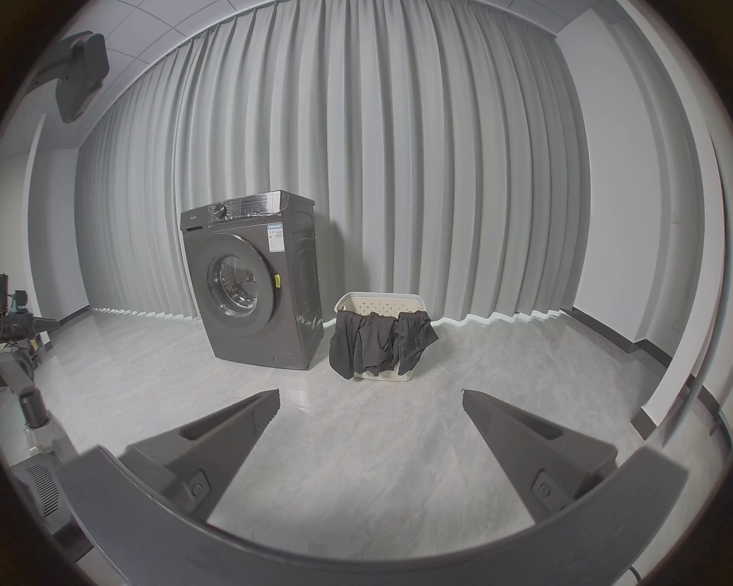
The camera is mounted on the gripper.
real distance the basket near x=382, y=305 to pixel x=493, y=345 (cm) = 75.7
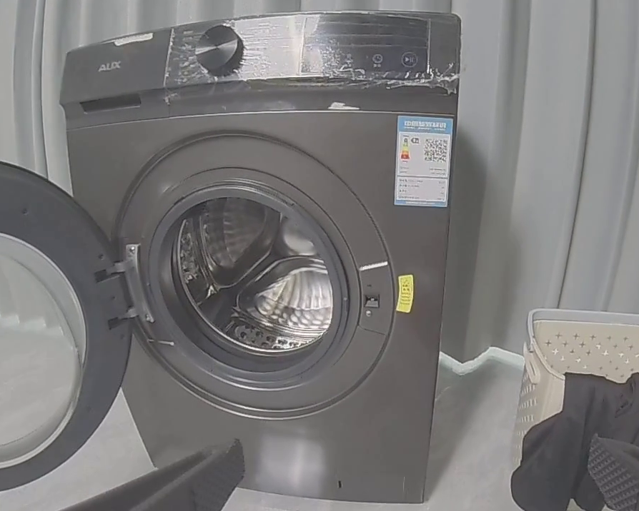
real distance pixel x=572, y=379 to the drum near x=251, y=275 (cm) = 69.2
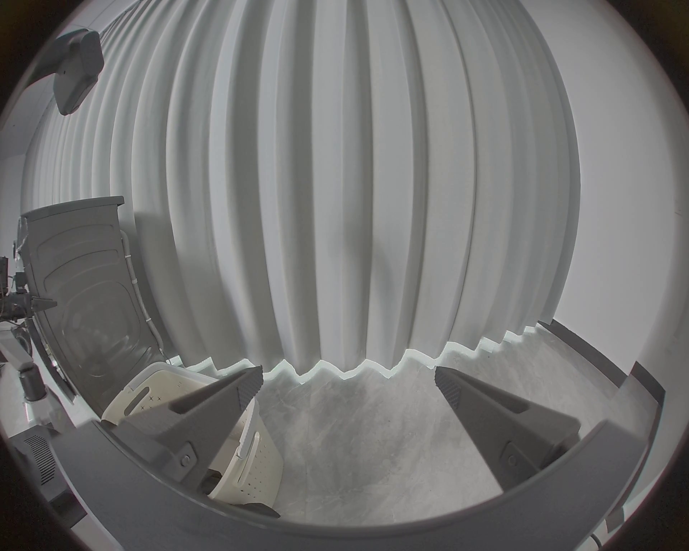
real distance pixel x=270, y=404 to pixel x=373, y=261 (cm) = 69.6
